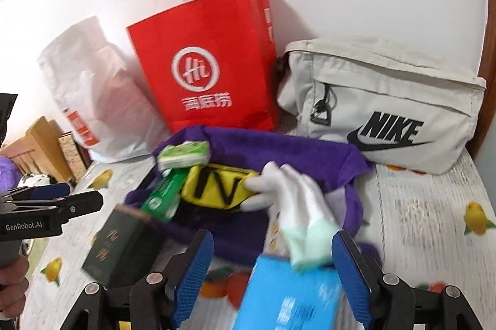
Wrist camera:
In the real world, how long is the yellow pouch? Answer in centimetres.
~10 centimetres
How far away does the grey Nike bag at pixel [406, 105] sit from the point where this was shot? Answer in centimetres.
~27 centimetres
